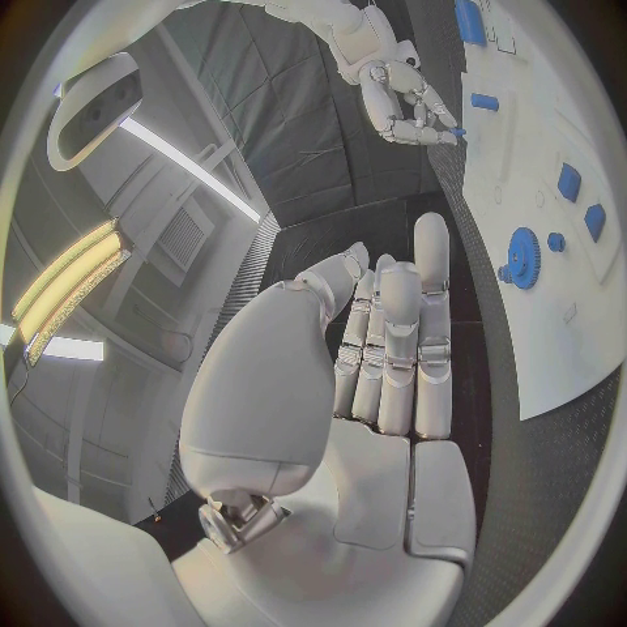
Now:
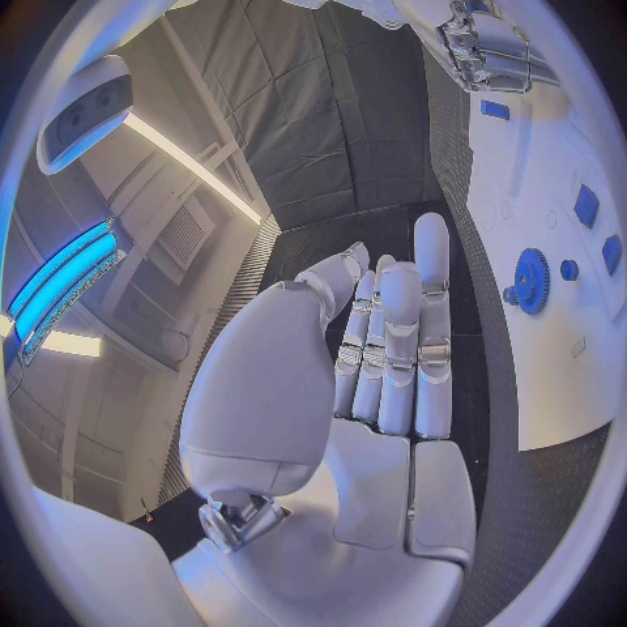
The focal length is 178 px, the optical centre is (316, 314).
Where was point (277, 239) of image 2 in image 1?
[277, 236]
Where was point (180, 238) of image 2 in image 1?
[180, 239]
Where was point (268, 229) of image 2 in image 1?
[267, 226]
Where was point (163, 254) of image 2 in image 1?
[164, 256]
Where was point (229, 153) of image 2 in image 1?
[226, 153]
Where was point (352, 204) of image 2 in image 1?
[350, 199]
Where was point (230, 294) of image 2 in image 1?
[231, 293]
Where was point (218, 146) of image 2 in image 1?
[215, 147]
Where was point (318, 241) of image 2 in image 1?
[317, 236]
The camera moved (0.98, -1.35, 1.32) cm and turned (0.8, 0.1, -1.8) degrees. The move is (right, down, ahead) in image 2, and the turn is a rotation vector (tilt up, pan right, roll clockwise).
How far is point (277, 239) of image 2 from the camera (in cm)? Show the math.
Match in image 1: (277, 236)
Lens distortion: too large to triangulate
Depth ≈ 152.3 cm
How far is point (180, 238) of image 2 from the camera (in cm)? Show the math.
Match in image 1: (180, 239)
Lens distortion: too large to triangulate
Depth ≈ 139.1 cm
